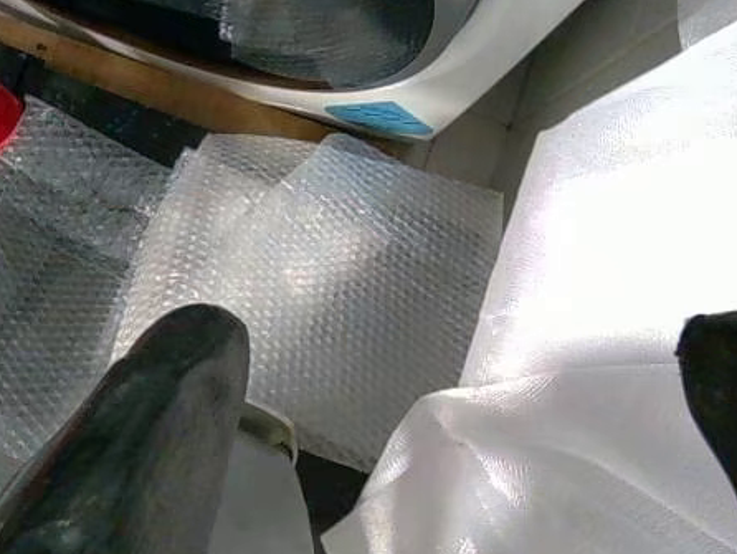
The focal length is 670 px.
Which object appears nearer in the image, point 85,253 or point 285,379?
point 285,379

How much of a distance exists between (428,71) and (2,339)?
1.221ft

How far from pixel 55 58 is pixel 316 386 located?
0.458 metres

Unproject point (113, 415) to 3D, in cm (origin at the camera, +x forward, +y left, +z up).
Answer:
(6.6, 2.6, -1.4)

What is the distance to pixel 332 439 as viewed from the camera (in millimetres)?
483

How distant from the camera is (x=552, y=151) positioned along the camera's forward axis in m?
0.323

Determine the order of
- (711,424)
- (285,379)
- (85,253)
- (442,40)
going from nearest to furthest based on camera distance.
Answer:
(711,424)
(442,40)
(285,379)
(85,253)

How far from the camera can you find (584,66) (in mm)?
627

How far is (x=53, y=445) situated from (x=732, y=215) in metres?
0.196

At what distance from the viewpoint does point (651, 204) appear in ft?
0.790

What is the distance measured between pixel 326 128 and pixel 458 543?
520mm

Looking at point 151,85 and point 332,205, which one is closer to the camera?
point 332,205

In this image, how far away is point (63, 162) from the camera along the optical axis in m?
0.597

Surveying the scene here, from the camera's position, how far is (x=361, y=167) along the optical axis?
1.927 feet

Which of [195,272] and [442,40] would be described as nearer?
[442,40]

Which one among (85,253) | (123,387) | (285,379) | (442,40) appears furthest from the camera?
(85,253)

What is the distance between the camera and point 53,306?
55.3cm

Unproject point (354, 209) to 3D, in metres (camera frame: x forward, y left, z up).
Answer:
(0.569, 0.013, 0.058)

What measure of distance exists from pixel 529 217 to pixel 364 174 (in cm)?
27.6

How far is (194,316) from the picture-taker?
3.58 inches

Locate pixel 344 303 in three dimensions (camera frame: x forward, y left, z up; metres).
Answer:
(0.534, 0.020, -0.021)

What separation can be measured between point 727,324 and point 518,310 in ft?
0.718

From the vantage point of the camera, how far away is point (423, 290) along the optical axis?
0.557 metres
